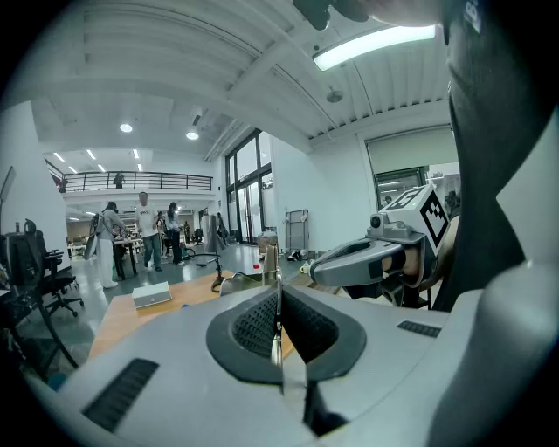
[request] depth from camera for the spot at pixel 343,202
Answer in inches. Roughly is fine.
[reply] 94 inches
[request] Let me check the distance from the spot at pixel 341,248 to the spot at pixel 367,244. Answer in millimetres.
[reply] 35 millimetres
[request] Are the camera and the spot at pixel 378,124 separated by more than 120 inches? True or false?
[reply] False
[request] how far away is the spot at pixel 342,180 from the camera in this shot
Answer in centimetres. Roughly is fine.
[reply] 236 centimetres
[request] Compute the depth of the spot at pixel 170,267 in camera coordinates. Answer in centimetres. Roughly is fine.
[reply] 257 centimetres
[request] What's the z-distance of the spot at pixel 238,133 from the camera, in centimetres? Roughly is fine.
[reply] 409 centimetres
